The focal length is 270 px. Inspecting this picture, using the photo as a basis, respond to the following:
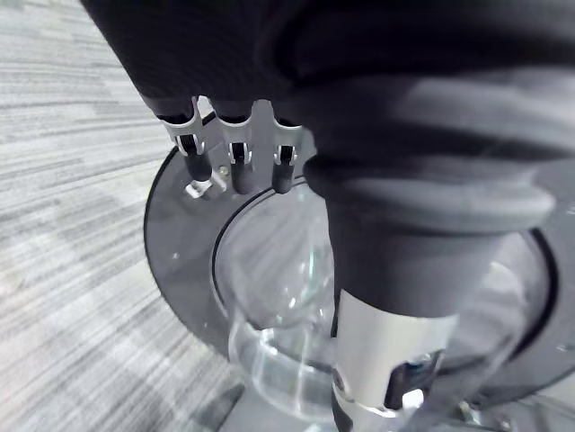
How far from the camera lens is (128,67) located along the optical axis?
80mm

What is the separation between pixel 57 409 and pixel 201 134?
49.3 centimetres

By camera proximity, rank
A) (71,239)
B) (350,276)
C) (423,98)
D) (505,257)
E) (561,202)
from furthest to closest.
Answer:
(71,239)
(505,257)
(561,202)
(350,276)
(423,98)

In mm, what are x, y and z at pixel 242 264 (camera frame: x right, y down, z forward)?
(-52, 40, 273)

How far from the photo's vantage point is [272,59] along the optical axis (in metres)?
0.06

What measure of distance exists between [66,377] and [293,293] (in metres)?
0.41

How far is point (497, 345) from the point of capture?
0.29 meters

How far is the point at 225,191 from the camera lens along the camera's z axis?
0.24 metres

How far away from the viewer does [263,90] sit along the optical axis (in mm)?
73

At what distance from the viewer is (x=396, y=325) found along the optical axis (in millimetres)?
67

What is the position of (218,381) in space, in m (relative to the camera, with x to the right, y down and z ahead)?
(-0.163, 0.337, 0.587)

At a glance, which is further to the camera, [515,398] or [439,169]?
[515,398]

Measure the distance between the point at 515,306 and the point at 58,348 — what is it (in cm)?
61.3

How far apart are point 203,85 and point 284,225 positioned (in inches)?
7.20

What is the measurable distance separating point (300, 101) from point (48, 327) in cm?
55.4

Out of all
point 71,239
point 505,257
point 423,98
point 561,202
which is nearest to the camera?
point 423,98

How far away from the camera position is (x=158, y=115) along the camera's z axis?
0.12 meters

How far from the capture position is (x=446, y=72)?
44mm

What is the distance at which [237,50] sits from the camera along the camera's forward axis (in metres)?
0.06

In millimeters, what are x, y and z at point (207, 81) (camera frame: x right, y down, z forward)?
(-25, -41, 77)

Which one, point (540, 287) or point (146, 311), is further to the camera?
point (146, 311)

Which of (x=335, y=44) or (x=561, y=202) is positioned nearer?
(x=335, y=44)

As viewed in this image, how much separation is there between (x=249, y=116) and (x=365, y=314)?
0.11 metres
